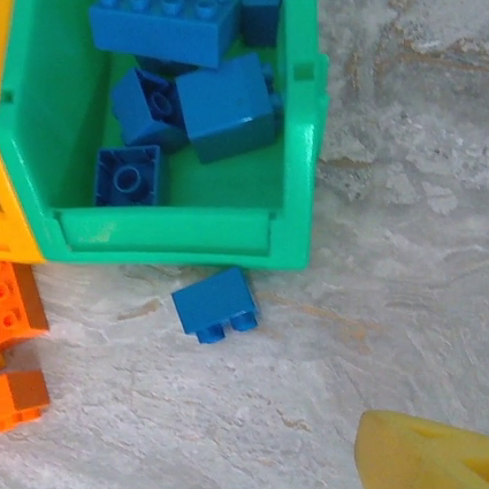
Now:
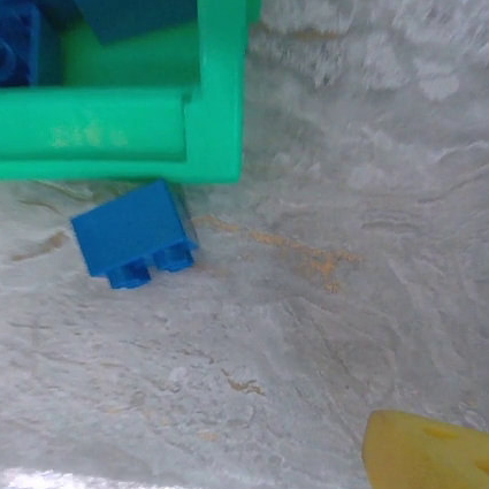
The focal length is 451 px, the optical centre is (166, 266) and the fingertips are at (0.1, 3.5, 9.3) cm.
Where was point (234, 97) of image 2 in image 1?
[305, 215]
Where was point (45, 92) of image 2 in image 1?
[172, 208]
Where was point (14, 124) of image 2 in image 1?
[145, 229]
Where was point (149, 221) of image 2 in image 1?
[230, 296]
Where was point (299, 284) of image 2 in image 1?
[337, 347]
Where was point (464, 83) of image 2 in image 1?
[461, 202]
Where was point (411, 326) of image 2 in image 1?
[425, 382]
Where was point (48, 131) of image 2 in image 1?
[170, 234]
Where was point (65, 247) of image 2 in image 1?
[158, 311]
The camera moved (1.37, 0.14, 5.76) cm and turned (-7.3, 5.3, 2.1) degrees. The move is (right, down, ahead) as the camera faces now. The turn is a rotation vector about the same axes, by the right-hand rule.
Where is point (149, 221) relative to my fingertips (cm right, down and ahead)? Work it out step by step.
In image 1: (230, 296)
Lens distortion: small
Corrected for the turn = (230, 296) rotated by (7.3, -5.3, -2.1) degrees = (188, 237)
Disparity in x = 188 - 149 = 39 px
Pixels from centre = 188 - 166 = 22 px
Depth = (focal length * move right - pixels from centre * move ahead) / disparity = (451 * 1.37 - 22 * 5.76) / 39 = (617.87 - 126.72) / 39 = 491.15 / 39 = 12.6 cm
Right of the camera = (x - centre x) * depth / focal length = (149 - 166) * 12.6 / 451 = -0.5 cm
Down from the camera = (y - centre y) * depth / focal length = (221 - 266) * 12.6 / 451 = -1.3 cm
From the fingertips = (right, down, depth) - fingertips = (-0.5, -1.3, 12.6) - (0.1, 3.5, 9.3) = (-0.6, -4.8, 3.3) cm
Is that point where the fingertips would close? no
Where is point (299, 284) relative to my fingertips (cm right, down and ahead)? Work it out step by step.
In image 1: (337, 347)
Lens distortion: small
Corrected for the turn = (337, 347) rotated by (7.3, -5.3, -2.1) degrees = (290, 282)
Disparity in x = 290 - 299 = -9 px, too small to triangulate
Estimated depth: about 15.2 cm
Right of the camera = (x - centre x) * depth / focal length = (299 - 166) * 15.2 / 451 = 4.5 cm
Down from the camera = (y - centre y) * depth / focal length = (284 - 266) * 15.2 / 451 = 0.6 cm
From the fingertips = (right, down, depth) - fingertips = (4.5, 0.6, 15.2) - (0.1, 3.5, 9.3) = (4.4, -2.9, 5.9) cm
Is that point where the fingertips would close? no
